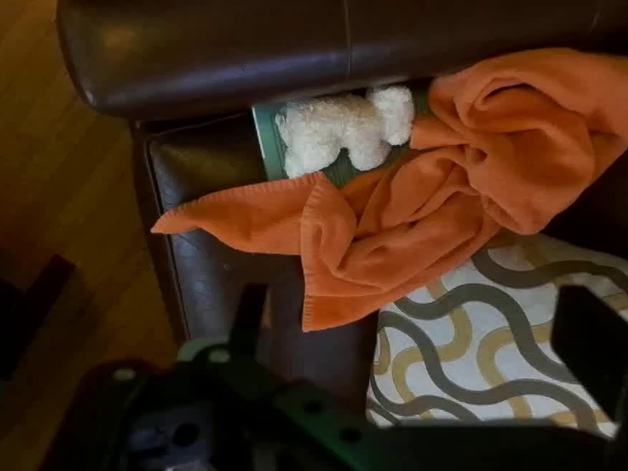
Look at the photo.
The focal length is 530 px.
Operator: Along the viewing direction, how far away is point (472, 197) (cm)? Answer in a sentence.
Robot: In camera coordinates, point (472, 197) has a depth of 64.8 cm.
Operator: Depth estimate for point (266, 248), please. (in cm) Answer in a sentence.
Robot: Point (266, 248) is at a depth of 65.9 cm.
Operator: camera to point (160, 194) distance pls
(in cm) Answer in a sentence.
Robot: Measured from the camera, point (160, 194) is 68.7 cm away.
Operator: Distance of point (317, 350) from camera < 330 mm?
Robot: No.
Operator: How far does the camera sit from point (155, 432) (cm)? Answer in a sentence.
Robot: The camera is separated from point (155, 432) by 10.9 cm.
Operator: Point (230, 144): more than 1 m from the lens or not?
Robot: No.
